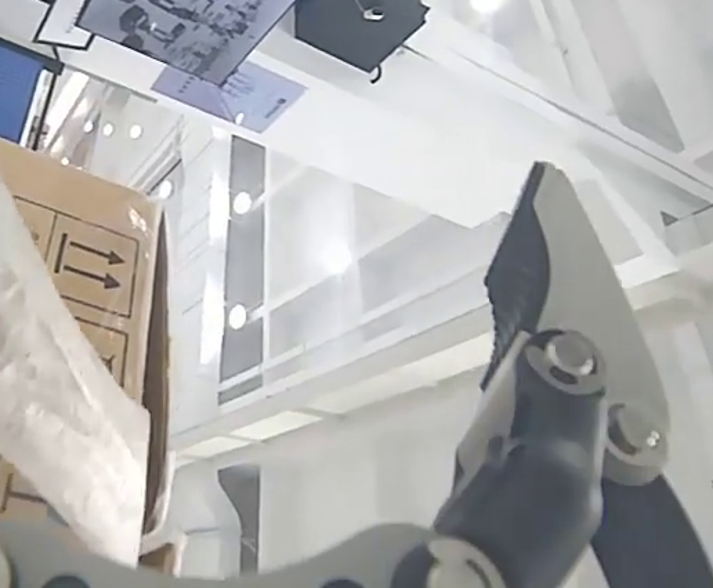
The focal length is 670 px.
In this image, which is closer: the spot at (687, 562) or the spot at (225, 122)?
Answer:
The spot at (687, 562).
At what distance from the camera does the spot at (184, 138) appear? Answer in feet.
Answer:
Approximately 18.4 ft.
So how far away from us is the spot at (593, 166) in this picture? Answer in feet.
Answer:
Approximately 15.6 ft.
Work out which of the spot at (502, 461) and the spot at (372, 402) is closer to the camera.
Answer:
The spot at (502, 461).
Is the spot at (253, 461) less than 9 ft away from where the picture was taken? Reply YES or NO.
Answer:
NO.
